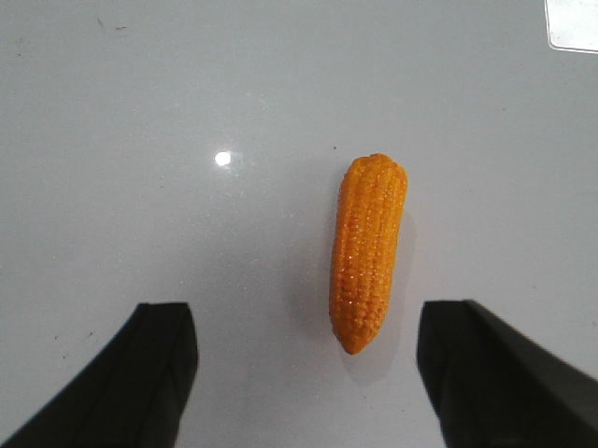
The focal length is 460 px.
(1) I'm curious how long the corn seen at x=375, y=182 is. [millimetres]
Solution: About 135 millimetres
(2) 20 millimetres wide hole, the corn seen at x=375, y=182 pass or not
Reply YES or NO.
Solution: NO
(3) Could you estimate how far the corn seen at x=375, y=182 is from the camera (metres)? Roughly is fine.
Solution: About 0.31 metres
